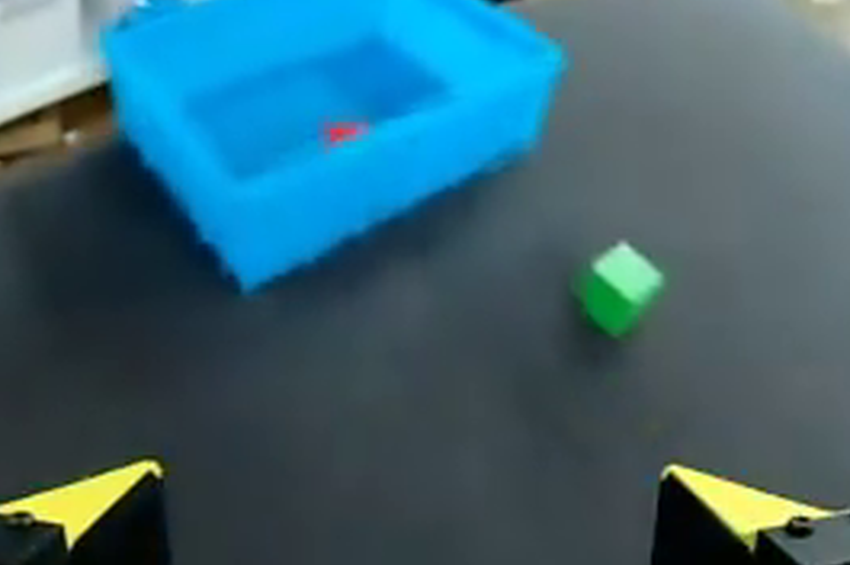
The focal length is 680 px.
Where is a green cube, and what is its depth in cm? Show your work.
Location: (623, 284)
Endpoints: (591, 316), (646, 261)
Span in pixels = √((646 − 591)² + (316 − 261)²) = 78 px
Real span ≈ 4.0 cm
Distance from the camera = focal length × real span / span in pixels = 680 × 4.0 / 78 = 34.9 cm
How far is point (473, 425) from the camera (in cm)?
29.6
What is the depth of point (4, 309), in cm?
29.8
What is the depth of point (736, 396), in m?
0.322
